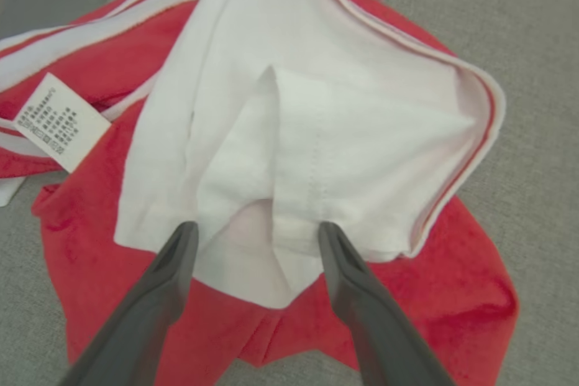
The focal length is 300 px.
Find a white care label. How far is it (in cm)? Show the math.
Position in the image: (63, 125)
Opposite edges: (40, 147), (80, 97)
Size in the image = sqrt((80 - 40)^2 + (147 - 97)^2) = 64 px
Physical size: about 2.6 cm
Distance from the camera = focal length * physical size / size in the image = 300 * 2.6 / 64 = 12.2 cm
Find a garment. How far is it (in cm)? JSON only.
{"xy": [104, 53], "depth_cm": 12.3}
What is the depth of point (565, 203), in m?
0.144
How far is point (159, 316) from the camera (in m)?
0.075
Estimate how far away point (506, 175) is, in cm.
14.5
